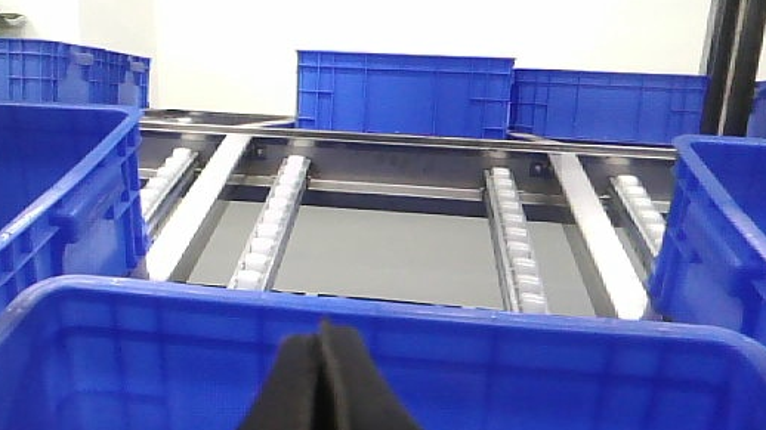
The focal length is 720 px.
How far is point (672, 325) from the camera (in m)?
0.408
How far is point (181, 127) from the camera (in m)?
1.071
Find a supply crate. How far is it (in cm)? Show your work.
Position in the image: (456, 96)
Opposite edges: (299, 90), (509, 98)
Span in the image = √((509 − 299)² + (98 − 90)²) = 210 px
Real span ≈ 38.9 cm
Distance from the camera = focal length × real span / span in the image = 720 × 38.9 / 210 = 133.4 cm
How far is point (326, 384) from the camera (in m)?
0.095
